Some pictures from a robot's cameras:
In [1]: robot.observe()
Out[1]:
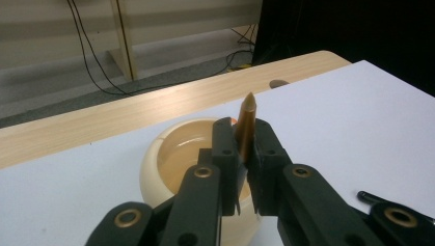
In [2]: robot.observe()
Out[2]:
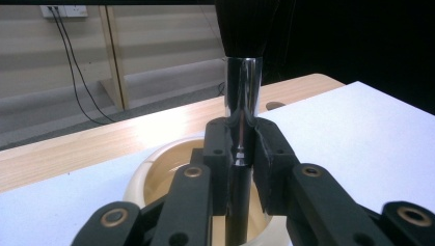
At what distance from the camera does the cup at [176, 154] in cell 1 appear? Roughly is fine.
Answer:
20 cm
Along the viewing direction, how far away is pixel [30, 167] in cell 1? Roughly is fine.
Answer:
25 cm
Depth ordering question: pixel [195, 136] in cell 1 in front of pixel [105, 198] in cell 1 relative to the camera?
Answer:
Yep
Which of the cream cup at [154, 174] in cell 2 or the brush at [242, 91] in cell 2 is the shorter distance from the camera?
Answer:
The brush
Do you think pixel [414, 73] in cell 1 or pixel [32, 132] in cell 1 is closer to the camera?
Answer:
Pixel [32, 132] in cell 1
